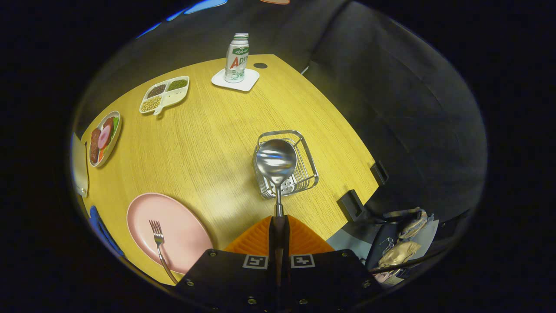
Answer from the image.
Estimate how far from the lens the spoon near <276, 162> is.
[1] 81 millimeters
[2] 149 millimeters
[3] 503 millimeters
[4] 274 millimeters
[2] 149 millimeters
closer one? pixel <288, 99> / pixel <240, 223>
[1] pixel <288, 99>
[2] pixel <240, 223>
[2] pixel <240, 223>
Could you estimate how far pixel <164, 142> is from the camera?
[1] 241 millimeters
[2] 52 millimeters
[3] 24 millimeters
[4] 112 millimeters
[1] 241 millimeters
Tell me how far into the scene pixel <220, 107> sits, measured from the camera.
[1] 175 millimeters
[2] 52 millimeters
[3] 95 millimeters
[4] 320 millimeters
[4] 320 millimeters
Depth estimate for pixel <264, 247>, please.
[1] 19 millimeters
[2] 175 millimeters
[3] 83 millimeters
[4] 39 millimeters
[3] 83 millimeters
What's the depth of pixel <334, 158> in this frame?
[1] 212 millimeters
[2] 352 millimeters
[2] 352 millimeters
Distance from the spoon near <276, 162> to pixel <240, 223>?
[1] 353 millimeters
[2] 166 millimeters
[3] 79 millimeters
[2] 166 millimeters
